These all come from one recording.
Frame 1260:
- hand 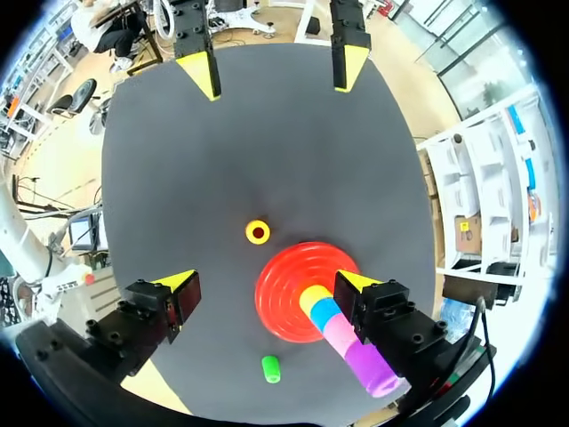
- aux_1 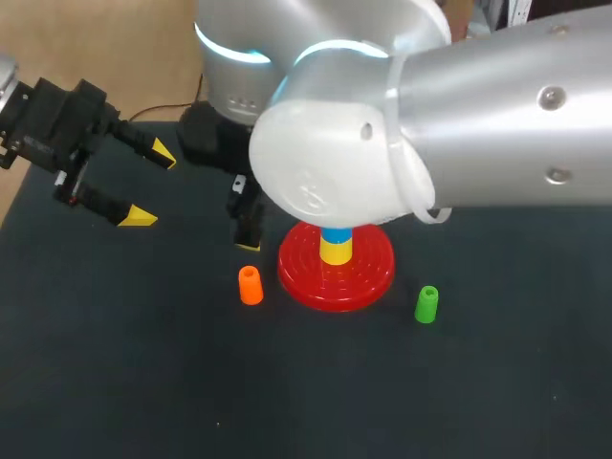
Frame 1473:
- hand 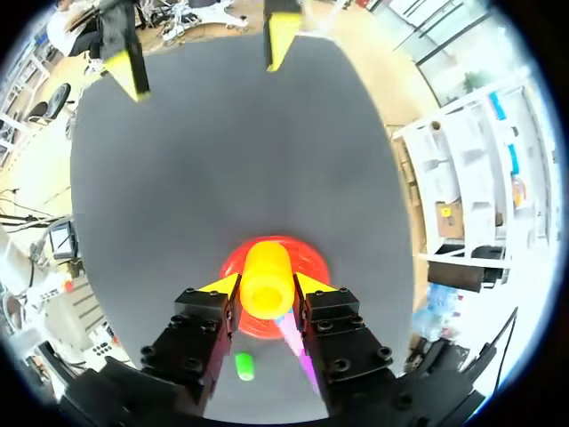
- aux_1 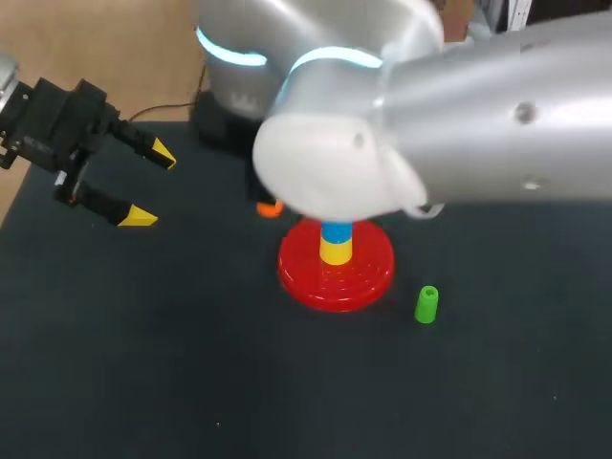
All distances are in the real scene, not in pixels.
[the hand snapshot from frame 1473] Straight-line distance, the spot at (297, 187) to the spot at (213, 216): 5.3 inches.
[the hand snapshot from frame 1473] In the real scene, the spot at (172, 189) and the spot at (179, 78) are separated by 8.4 inches, point to point.
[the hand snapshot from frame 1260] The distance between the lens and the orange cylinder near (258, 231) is 9.0 inches.
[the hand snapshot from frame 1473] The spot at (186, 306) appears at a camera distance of 2.5 inches.
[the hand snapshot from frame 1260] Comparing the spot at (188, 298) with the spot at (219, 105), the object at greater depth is the spot at (219, 105).
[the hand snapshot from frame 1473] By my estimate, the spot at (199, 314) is 2.5 inches from the camera.
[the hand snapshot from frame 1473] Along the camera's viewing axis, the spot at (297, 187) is 11.6 inches out.
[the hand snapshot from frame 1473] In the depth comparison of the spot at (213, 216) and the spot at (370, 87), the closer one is the spot at (213, 216).
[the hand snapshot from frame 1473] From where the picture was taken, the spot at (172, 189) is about 9.9 inches away.
